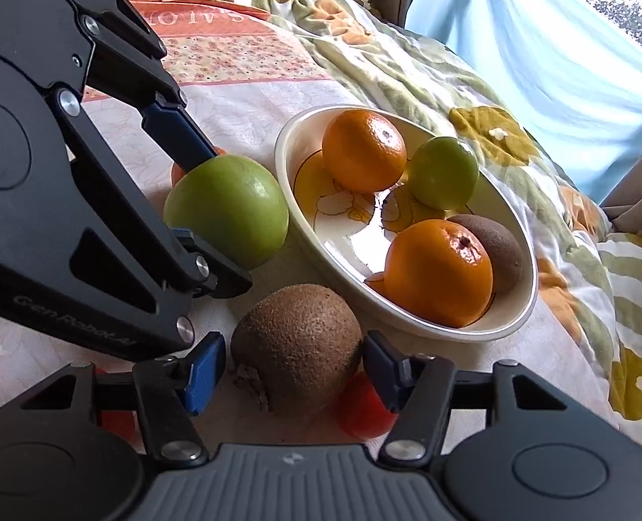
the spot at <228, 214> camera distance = 14 centimeters
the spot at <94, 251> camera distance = 7 centimeters
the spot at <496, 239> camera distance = 23 centimeters
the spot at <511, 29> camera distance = 117 centimeters
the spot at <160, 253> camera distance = 9 centimeters
